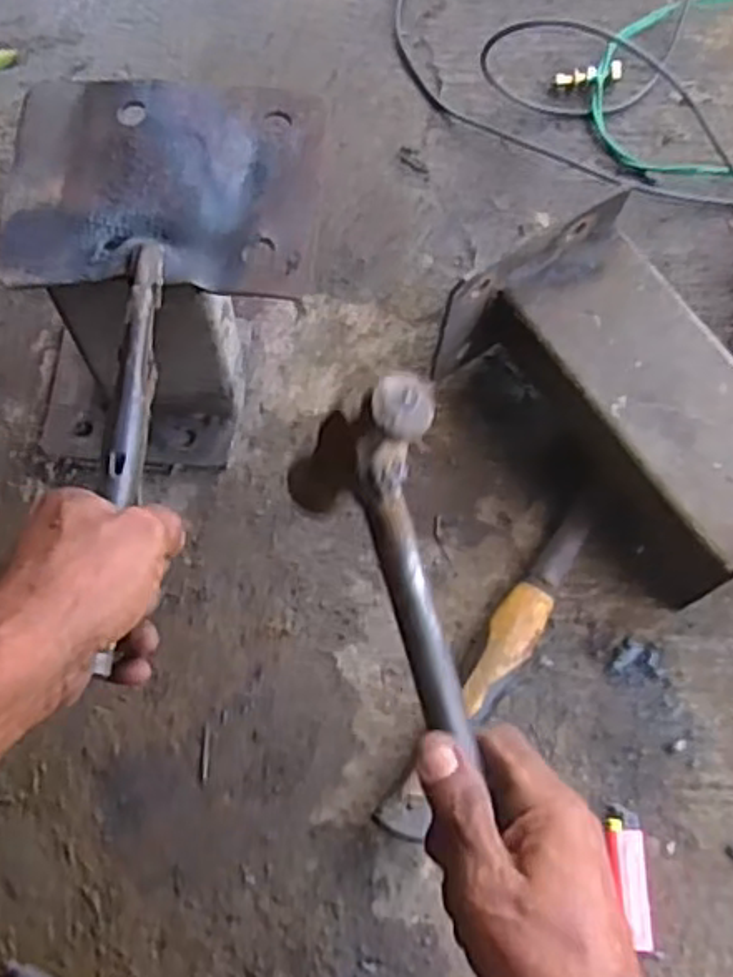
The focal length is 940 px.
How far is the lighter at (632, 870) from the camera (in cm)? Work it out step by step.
Edges: (621, 807), (639, 953)
True span ≈ 8.9 cm
Span in the image = √((639 - 621)² + (953 - 807)²) = 147 px
Depth = focal length · true span / span in the image = 940 · 8.9 / 147 = 56.9 cm
